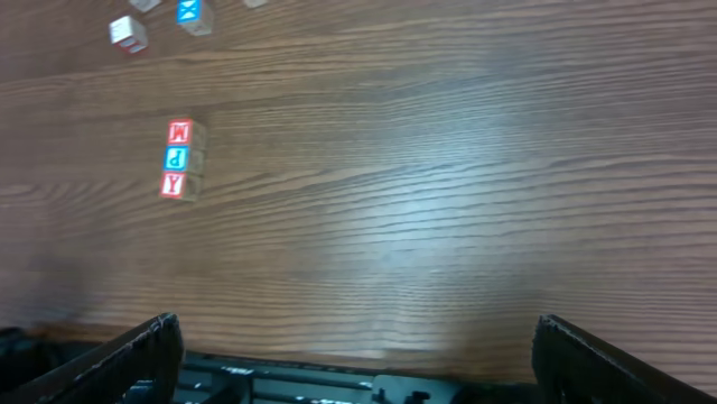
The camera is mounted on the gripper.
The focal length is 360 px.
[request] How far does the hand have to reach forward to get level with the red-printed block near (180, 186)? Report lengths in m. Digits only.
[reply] 0.307
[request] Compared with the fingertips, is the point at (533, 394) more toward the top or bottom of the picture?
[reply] bottom
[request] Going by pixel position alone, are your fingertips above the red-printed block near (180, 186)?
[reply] no
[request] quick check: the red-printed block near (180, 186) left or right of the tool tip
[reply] left
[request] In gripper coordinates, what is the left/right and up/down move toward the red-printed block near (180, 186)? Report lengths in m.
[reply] 0.200 left, 0.085 down
